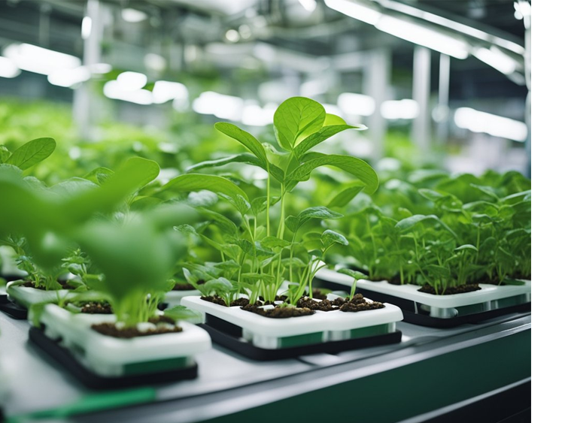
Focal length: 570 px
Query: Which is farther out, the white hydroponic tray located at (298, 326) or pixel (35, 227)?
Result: The white hydroponic tray located at (298, 326).
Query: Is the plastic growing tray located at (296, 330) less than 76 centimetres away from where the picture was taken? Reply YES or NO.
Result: YES.
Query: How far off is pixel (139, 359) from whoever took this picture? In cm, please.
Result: 45.2 centimetres.
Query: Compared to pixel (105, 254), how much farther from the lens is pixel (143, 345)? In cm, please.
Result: 7.4 centimetres.
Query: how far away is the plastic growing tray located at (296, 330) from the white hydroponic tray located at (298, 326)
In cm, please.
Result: 0.4 centimetres.
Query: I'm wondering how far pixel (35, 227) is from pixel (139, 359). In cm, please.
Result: 13.8 centimetres.
